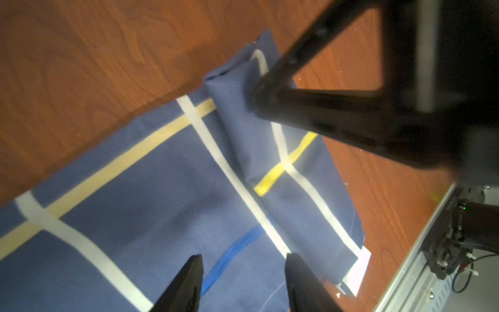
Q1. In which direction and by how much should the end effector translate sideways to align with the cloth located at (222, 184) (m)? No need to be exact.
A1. left: 0.02m

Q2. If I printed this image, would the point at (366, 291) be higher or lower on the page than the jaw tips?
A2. lower

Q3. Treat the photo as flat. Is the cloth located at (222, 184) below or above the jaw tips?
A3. above

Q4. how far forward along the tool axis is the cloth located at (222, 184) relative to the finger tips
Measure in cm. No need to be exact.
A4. 6cm

